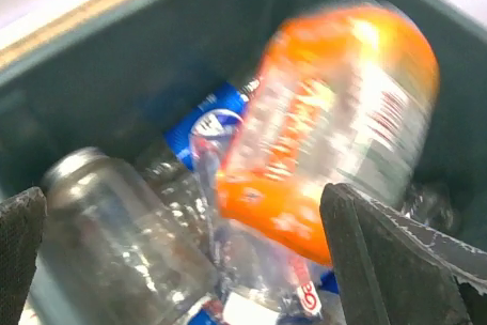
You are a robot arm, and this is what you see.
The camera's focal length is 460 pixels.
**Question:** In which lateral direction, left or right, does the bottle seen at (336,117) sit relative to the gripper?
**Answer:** right

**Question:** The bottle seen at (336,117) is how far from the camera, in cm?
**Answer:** 20.1

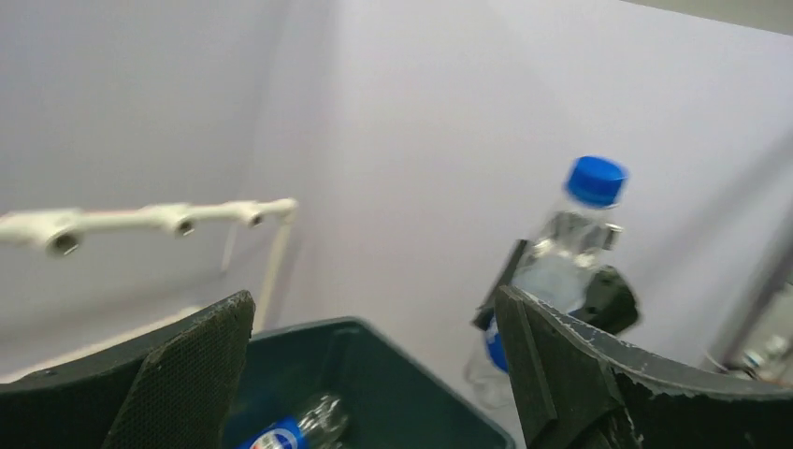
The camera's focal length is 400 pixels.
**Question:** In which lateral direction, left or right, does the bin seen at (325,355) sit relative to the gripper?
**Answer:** left

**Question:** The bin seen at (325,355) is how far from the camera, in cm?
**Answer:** 53.8

